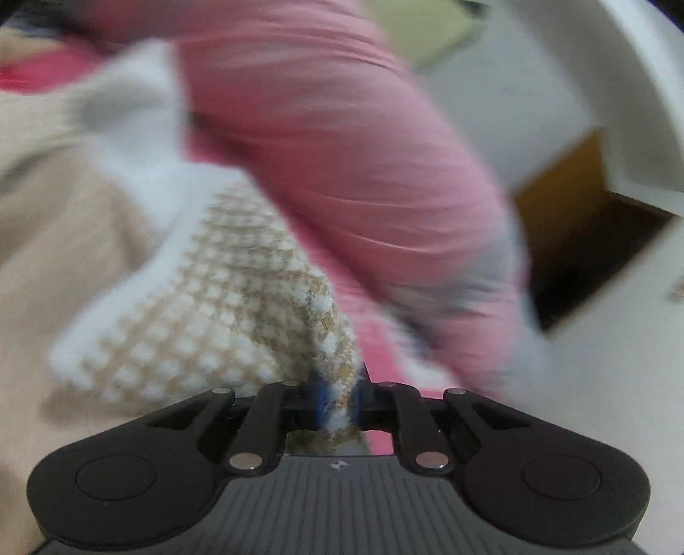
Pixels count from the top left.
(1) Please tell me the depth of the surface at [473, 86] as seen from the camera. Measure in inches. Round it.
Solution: 68
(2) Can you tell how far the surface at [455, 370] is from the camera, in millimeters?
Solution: 650
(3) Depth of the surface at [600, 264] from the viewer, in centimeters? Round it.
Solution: 159
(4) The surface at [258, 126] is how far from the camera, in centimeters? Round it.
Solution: 39
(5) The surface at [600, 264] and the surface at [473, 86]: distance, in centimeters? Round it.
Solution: 147
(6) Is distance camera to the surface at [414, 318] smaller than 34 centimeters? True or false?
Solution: false
